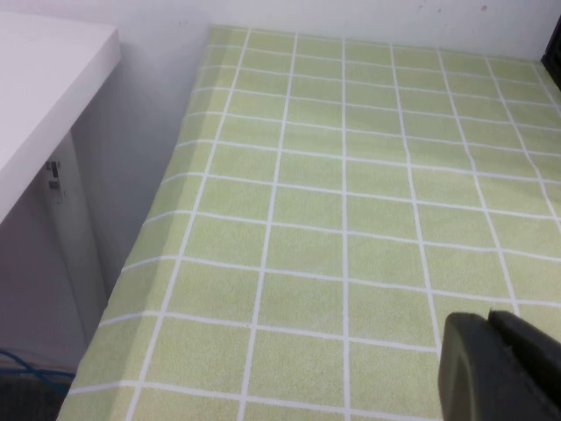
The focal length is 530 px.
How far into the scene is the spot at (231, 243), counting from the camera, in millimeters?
304 mm.

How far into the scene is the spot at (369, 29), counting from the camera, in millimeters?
522 mm.

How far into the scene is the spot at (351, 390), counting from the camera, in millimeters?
243 mm.

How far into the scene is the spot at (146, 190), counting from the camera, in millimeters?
660 mm.

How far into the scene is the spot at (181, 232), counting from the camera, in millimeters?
306 mm.

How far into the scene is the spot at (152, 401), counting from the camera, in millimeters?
229 mm.

